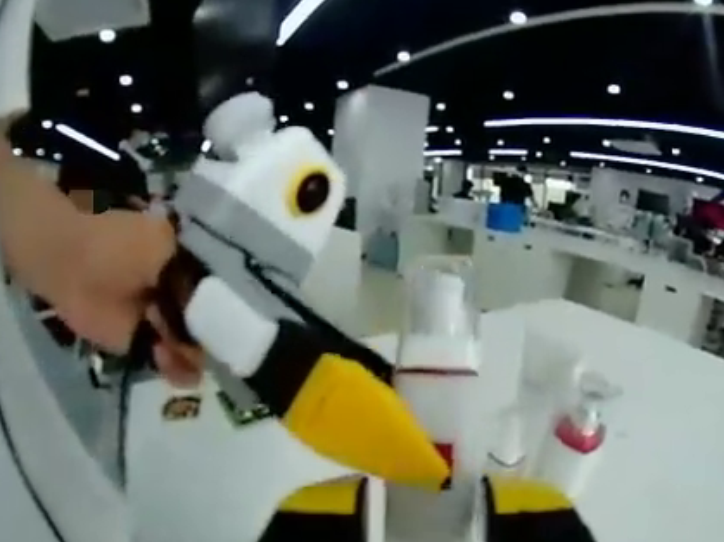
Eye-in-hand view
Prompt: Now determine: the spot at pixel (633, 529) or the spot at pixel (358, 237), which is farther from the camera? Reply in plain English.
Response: From the camera's viewpoint, the farther of the spot at pixel (633, 529) and the spot at pixel (358, 237) is the spot at pixel (358, 237).

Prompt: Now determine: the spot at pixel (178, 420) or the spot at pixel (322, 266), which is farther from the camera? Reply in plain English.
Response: From the camera's viewpoint, the farther of the spot at pixel (178, 420) and the spot at pixel (322, 266) is the spot at pixel (322, 266).

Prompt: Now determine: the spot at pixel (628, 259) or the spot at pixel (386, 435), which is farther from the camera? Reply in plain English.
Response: From the camera's viewpoint, the farther of the spot at pixel (628, 259) and the spot at pixel (386, 435) is the spot at pixel (628, 259).

